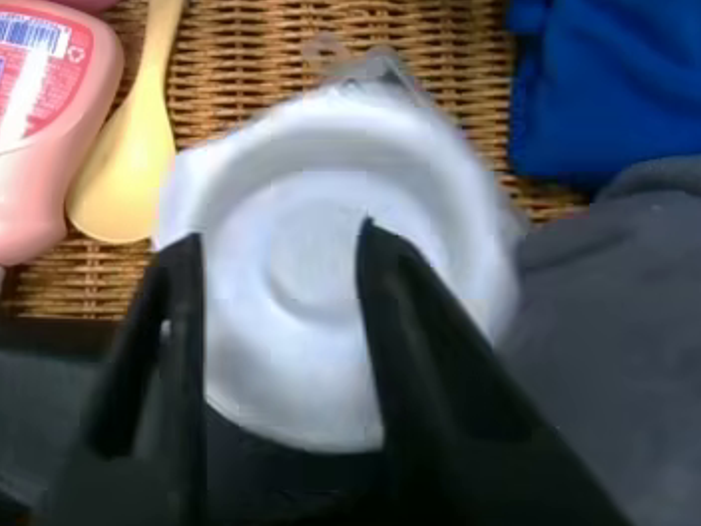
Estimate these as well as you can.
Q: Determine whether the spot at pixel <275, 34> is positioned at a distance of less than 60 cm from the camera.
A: Yes.
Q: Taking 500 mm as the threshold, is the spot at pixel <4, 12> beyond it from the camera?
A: No.
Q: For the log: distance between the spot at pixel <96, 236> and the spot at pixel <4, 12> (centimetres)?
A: I get 8.5 cm.
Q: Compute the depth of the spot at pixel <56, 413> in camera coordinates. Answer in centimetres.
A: I'd say 18.8 cm.
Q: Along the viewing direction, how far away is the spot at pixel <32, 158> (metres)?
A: The camera is 0.206 m from the spot at pixel <32, 158>.
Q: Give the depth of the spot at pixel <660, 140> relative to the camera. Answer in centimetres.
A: 26.4 cm from the camera.
